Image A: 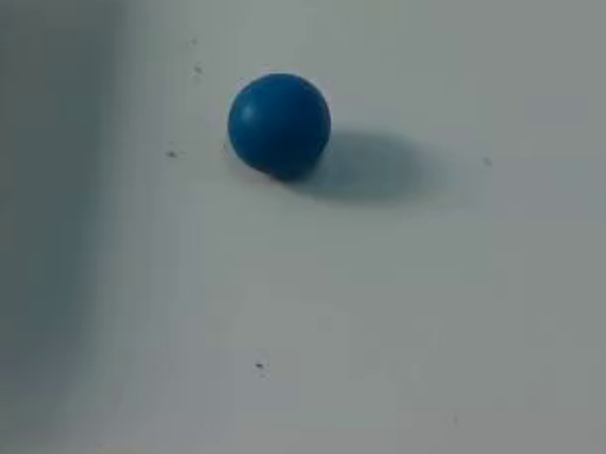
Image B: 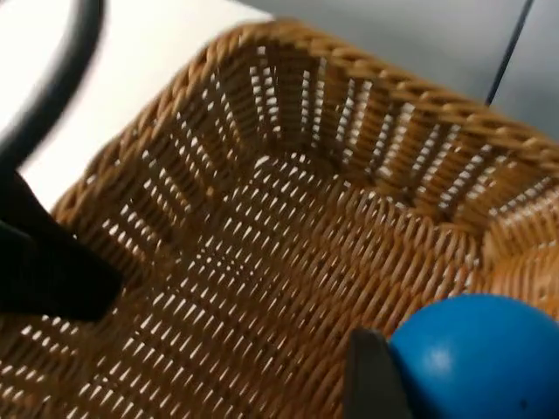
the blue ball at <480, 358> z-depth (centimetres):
10.4
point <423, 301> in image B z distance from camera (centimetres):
33.2
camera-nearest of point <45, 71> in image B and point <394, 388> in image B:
point <394, 388> in image B
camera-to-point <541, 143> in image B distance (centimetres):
26.7
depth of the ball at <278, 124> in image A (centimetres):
50.6
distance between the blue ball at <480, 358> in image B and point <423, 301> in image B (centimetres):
23.5
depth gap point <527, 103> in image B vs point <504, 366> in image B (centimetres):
39.6
